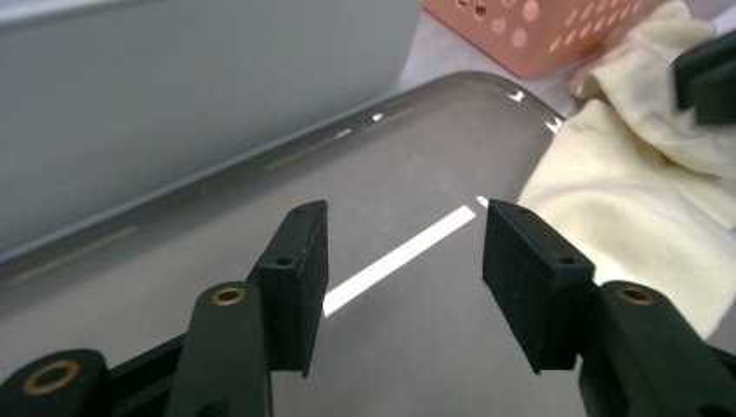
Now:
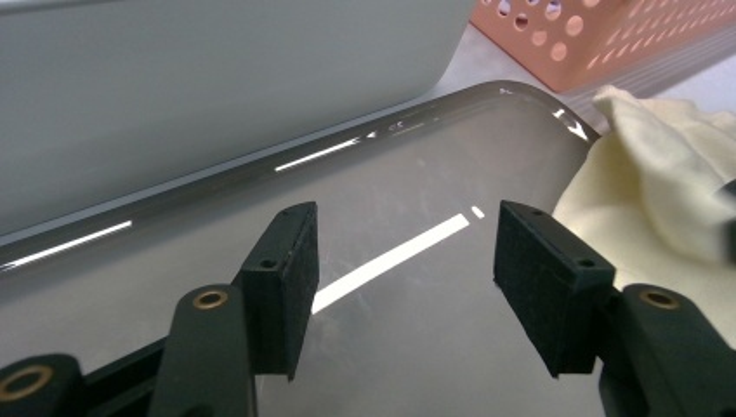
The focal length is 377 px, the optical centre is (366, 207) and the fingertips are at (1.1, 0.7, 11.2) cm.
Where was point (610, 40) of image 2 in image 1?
[569, 22]
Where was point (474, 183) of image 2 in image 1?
[449, 176]
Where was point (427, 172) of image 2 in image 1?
[403, 167]
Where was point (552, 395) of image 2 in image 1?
[537, 392]
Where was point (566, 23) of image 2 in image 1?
[523, 9]
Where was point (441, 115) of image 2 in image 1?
[411, 108]
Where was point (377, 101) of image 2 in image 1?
[352, 97]
